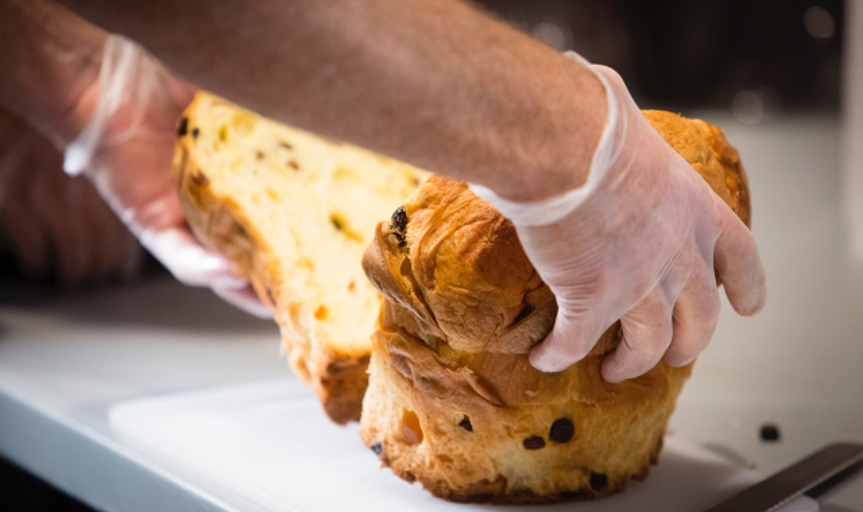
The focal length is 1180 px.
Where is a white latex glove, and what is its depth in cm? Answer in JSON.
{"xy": [635, 249], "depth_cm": 52.6}
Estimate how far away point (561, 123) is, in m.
0.490
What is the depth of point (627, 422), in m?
0.611
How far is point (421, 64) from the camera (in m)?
0.462
